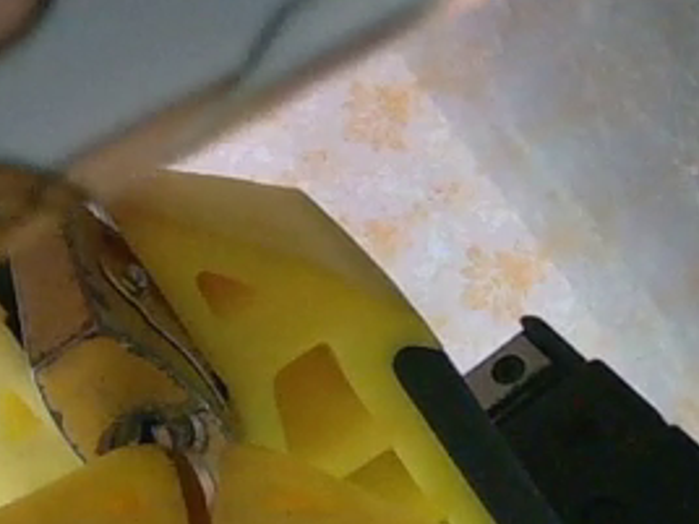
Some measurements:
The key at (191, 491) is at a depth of 0.083 m.
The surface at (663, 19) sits 0.152 m from the camera.
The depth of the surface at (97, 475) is 0.084 m.
